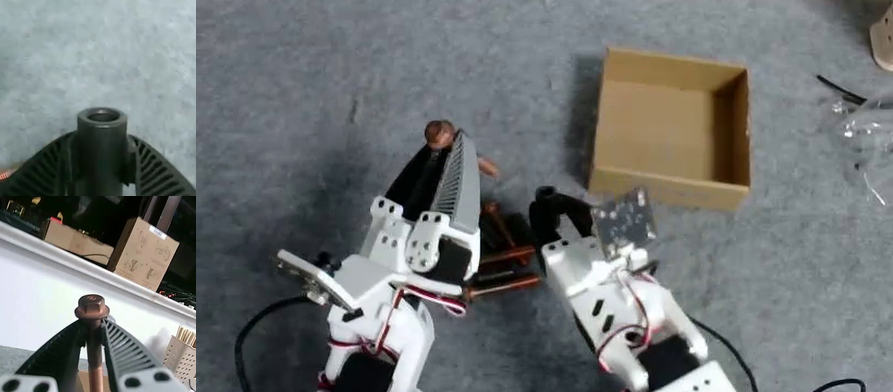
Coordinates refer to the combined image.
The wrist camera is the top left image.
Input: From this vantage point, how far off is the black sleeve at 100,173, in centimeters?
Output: 12 cm
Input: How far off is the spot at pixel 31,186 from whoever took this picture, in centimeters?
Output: 9 cm
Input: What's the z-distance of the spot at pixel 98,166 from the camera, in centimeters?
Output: 12 cm
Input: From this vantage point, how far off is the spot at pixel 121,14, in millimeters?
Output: 380 mm
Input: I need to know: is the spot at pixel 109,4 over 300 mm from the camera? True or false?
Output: True
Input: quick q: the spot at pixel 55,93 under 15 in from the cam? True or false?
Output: True
